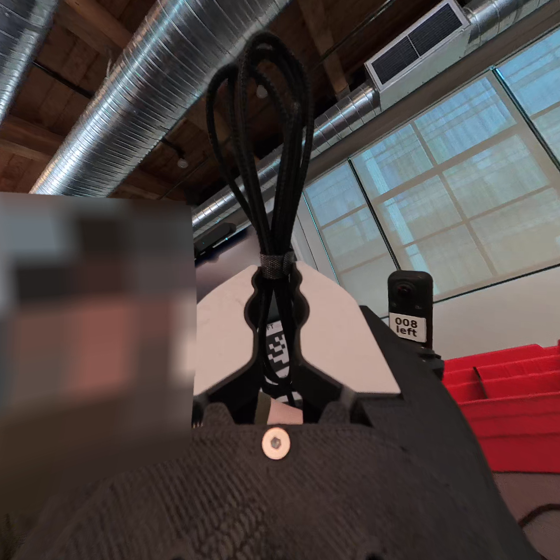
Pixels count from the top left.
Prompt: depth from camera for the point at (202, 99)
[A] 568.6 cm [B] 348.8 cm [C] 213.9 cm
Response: C

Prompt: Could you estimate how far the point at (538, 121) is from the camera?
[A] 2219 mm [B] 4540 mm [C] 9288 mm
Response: A

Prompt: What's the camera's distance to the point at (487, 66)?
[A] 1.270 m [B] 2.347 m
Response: B

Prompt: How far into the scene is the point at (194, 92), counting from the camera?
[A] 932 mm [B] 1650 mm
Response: B

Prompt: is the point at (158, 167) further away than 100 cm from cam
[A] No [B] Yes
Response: B

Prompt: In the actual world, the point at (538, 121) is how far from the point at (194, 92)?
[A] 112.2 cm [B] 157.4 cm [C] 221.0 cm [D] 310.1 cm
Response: D

